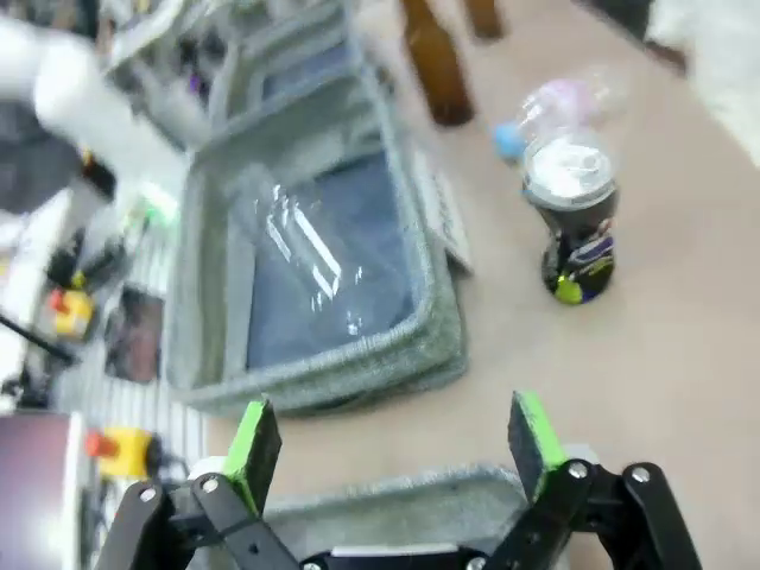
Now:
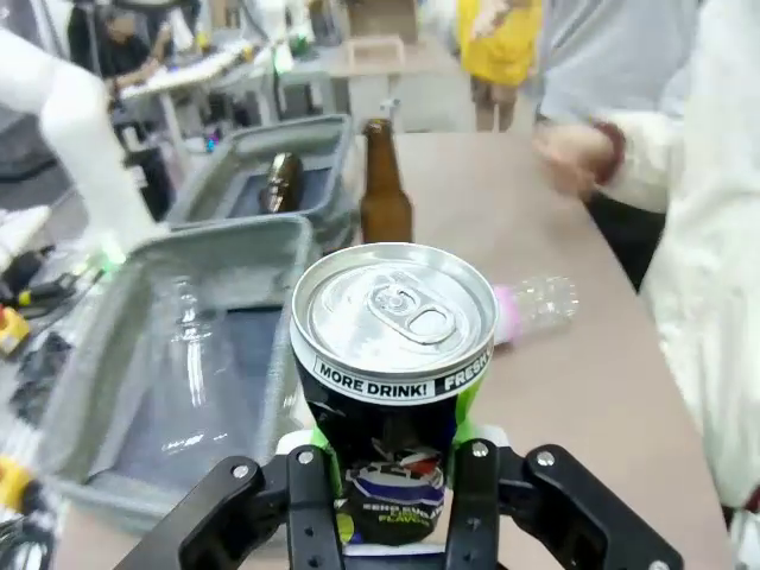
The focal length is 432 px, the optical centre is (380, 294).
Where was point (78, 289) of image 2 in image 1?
[130, 245]
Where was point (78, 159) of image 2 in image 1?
[91, 123]
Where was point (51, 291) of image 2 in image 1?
[103, 259]
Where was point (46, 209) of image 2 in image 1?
[67, 191]
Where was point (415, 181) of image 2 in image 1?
hidden
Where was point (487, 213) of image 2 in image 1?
[509, 38]
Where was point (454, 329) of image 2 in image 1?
moved
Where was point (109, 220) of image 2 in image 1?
[139, 169]
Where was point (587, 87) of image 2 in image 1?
out of view
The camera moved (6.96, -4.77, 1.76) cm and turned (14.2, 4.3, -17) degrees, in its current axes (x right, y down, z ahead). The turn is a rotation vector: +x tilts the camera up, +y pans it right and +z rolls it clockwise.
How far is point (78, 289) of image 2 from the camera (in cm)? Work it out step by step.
In image 1: (130, 245)
Lens distortion: too large to triangulate
Estimated depth: about 67.3 cm
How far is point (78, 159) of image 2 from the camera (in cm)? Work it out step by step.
In image 1: (91, 123)
Lens distortion: too large to triangulate
Estimated depth: about 57.1 cm
